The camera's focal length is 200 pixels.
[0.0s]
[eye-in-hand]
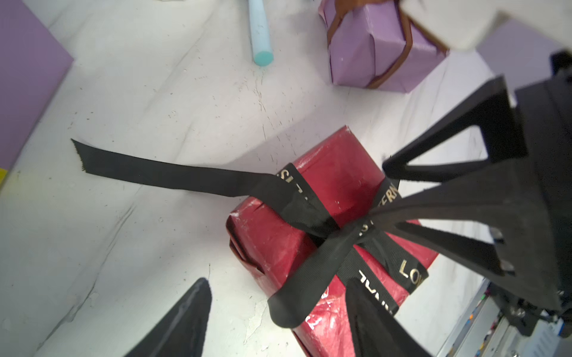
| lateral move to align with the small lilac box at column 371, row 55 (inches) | right 4.4 |
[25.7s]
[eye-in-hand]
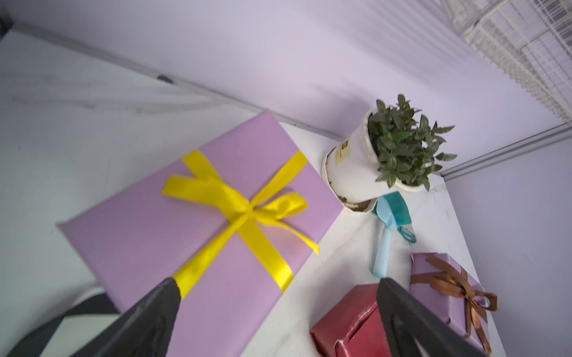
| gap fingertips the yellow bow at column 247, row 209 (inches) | 4.5 |
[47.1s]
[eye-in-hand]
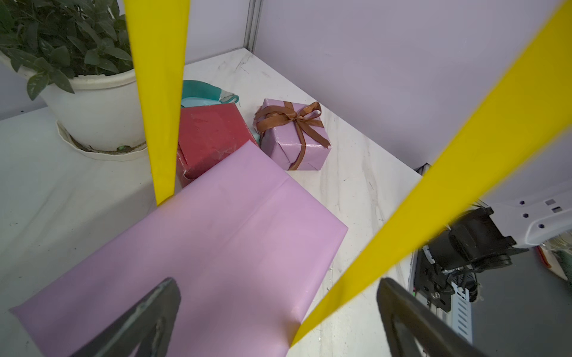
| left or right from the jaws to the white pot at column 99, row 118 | left |
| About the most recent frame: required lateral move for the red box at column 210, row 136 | left |
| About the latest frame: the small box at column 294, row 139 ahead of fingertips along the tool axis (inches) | 12.7 |
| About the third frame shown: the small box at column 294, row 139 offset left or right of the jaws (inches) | right 1.0 |
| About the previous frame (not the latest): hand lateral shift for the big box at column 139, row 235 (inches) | left 4.5 |
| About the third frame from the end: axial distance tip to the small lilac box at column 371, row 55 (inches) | 8.6 |
